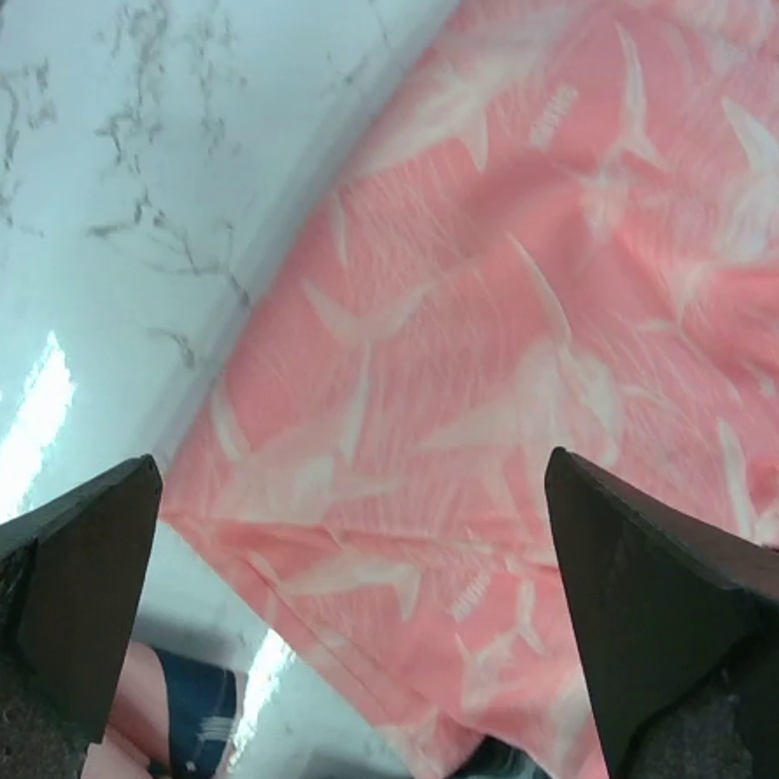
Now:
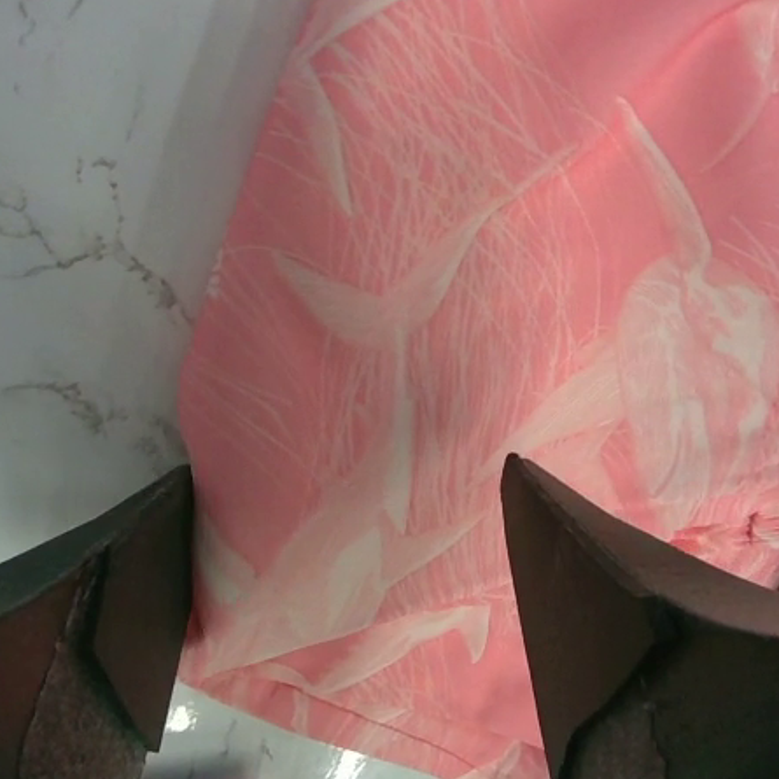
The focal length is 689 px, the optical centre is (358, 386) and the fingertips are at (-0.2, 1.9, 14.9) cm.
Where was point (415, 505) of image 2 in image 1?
[361, 452]
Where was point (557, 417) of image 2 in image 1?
[471, 430]
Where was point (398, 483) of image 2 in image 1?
[351, 434]
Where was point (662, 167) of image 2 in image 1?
[539, 278]
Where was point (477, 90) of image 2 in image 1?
[426, 218]
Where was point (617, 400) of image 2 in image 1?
[514, 429]
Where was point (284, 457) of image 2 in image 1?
[282, 388]
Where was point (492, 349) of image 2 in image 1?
[427, 370]
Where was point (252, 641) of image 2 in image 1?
[243, 499]
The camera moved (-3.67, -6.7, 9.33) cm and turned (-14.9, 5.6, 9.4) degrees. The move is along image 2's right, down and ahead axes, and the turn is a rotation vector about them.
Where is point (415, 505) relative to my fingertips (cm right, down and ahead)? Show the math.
In image 1: (361, 452)
Lens distortion: small
With the camera's turn undone = (361, 452) rotated by (14.9, -5.6, -9.4) degrees = (289, 276)
Shift in y = 276 - 505 = -229 px
Pixels from centre = 276 - 386 = -110 px
Depth = (focal length · move down - pixels from centre · move ahead) / shift = (689 · (-6.7) - (-110) · 9.33) / (-229) = (-4616.3 - (-1026.3)) / (-229) = -3590 / (-229) = 15.7 cm
Right of the camera = (x - centre x) · depth / focal length = (415 - 358) · 15.7 / 689 = 1.3 cm
Down from the camera = (y - centre y) · depth / focal length = (505 - 386) · 15.7 / 689 = 2.7 cm
Offset = (right, down, depth) - fingertips = (1.3, 2.7, 15.7) - (-0.2, 1.9, 14.9) = (1.5, 0.8, 0.8) cm
Between the fingers? maybe
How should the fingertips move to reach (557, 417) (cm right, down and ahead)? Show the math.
In image 1: (471, 430)
Lens distortion: small
With the camera's turn undone = (471, 430) rotated by (14.9, -5.6, -9.4) degrees = (395, 236)
Shift in y = 236 - 417 = -181 px
Pixels from centre = 236 - 386 = -150 px
Depth = (focal length · move down - pixels from centre · move ahead) / shift = (689 · (-6.7) - (-150) · 9.33) / (-181) = (-4616.3 - (-1399.5)) / (-181) = -3216.8 / (-181) = 17.8 cm
Right of the camera = (x - centre x) · depth / focal length = (557 - 358) · 17.8 / 689 = 5.1 cm
Down from the camera = (y - centre y) · depth / focal length = (417 - 386) · 17.8 / 689 = 0.8 cm
Offset = (right, down, depth) - fingertips = (5.1, 0.8, 17.8) - (-0.2, 1.9, 14.9) = (5.3, -1.1, 2.9) cm
Between the fingers? no
